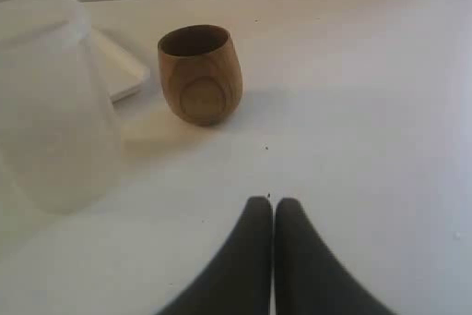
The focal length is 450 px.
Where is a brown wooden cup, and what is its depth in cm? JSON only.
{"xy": [200, 72], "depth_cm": 42.0}
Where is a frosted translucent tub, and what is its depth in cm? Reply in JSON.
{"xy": [41, 101], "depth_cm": 31.7}
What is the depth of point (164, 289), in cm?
31.2
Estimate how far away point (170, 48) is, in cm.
45.3
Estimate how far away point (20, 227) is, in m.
0.376
